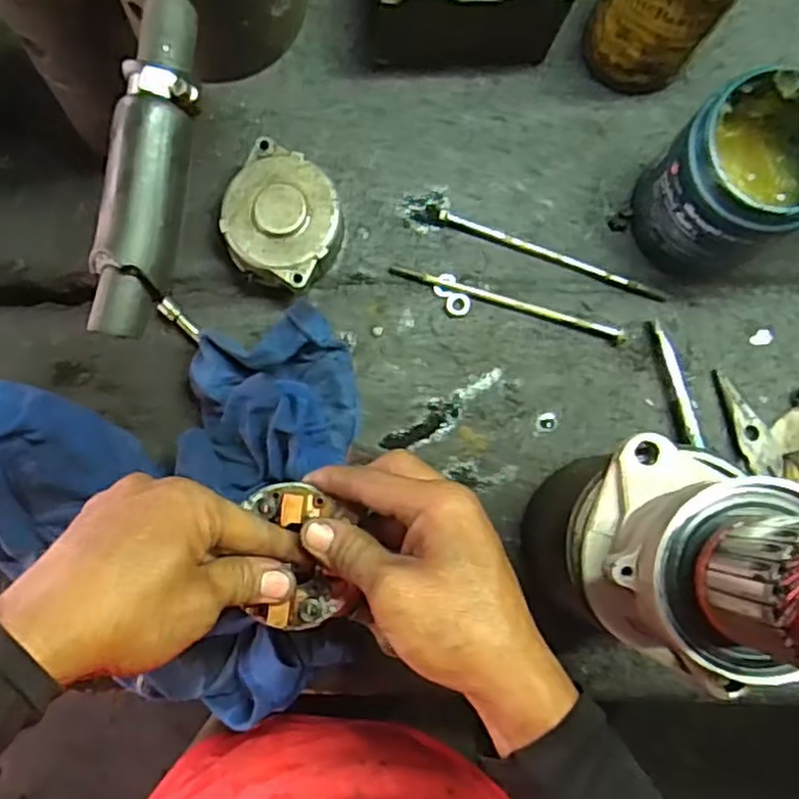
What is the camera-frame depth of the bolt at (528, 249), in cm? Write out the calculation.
Opposite edges: (410, 207), (663, 291)
Real size across the view ≈ 18.5 cm
Size in the image = sqrt((663 - 410)^2 + (291 - 207)^2) = 267 px
Focal length ≈ 710 px
Distance = focal length * real size / size in the image = 710 * 18.5 / 267 = 49.2 cm
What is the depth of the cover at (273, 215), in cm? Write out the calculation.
Opposite edges: (316, 164), (245, 276)
Real size across the view ≈ 8.9 cm
Size in the image = sqrt((316 - 245)^2 + (276 - 164)^2) = 133 px
Distance = focal length * real size / size in the image = 710 * 8.9 / 133 = 47.5 cm
